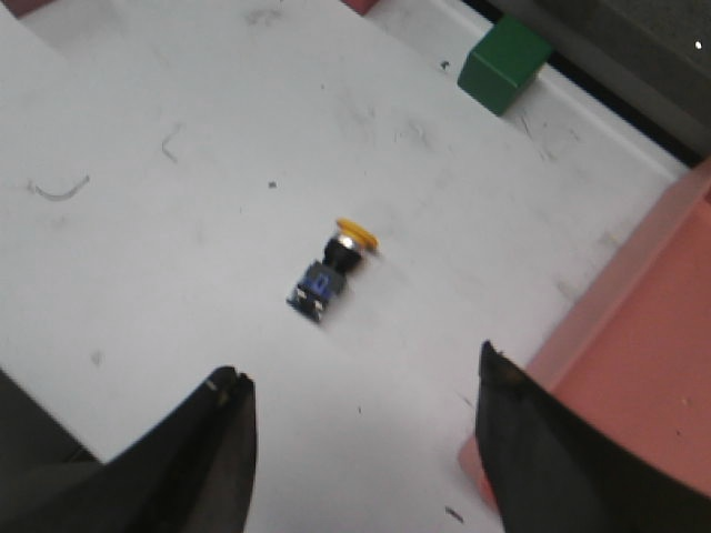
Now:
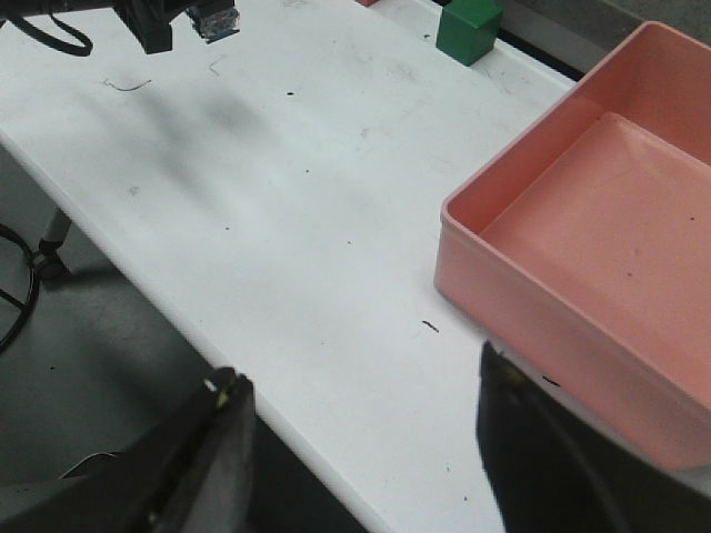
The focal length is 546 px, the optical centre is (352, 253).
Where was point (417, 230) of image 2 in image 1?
[440, 390]
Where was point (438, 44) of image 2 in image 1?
[460, 82]
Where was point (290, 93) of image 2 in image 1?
[272, 184]
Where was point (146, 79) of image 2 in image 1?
[82, 175]
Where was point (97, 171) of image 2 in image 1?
[46, 337]
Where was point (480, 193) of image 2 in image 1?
hidden
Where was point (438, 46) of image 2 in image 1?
[460, 84]
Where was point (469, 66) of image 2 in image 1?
[501, 114]
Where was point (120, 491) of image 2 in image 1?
on the gripper
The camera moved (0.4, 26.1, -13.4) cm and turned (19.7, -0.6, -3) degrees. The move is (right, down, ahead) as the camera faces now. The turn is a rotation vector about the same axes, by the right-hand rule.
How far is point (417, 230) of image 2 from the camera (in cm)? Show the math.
Same point in image 1: (440, 390)
Lens distortion: small
Without the rotation = (440, 390) rotated by (-19.7, 0.6, 3) degrees = (447, 625)
Disparity in y = 625 - 230 = 395 px
Pixels from centre = 625 - 253 = 372 px
Depth = (focal length * move down - pixels from centre * move ahead) / disparity = (546 * 26.1 - 372 * (-13.4)) / 395 = (14250.6 - (-4984.8)) / 395 = 19235.4 / 395 = 48.7 cm
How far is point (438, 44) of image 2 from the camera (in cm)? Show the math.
Same point in image 1: (460, 82)
Lens distortion: small
Without the rotation = (460, 82) rotated by (-19.7, 0.6, 3) degrees = (465, 281)
Disparity in y = 281 - 44 = 237 px
Pixels from centre = 281 - 253 = 28 px
Depth = (focal length * move down - pixels from centre * move ahead) / disparity = (546 * 26.1 - 28 * (-13.4)) / 237 = (14250.6 - (-375.2)) / 237 = 14625.8 / 237 = 61.7 cm
